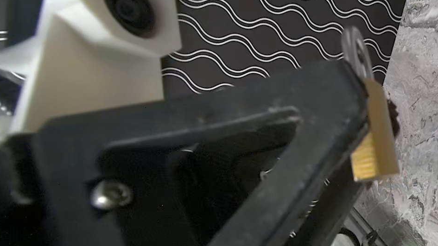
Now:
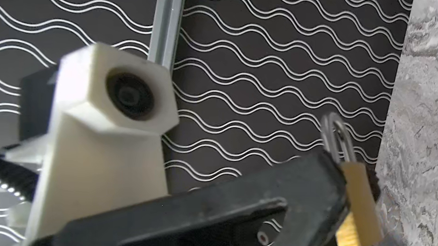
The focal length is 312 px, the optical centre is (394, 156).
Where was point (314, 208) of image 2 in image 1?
moved
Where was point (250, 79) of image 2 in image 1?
[242, 41]
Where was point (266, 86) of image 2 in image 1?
[259, 49]
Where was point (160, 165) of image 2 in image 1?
[150, 86]
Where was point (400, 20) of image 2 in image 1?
out of view
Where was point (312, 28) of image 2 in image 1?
out of view
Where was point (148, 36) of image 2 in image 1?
out of view
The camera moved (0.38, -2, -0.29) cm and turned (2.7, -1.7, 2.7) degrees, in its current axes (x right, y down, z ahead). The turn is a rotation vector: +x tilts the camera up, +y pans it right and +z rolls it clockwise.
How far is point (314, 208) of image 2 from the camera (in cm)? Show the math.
In image 1: it moved, so can't triangulate
Depth by eye ~ 8.0 cm
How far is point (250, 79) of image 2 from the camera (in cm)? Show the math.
In image 1: (242, 41)
Lens distortion: small, but non-square pixels can throw off triangulation
Depth by eye ~ 56.1 cm
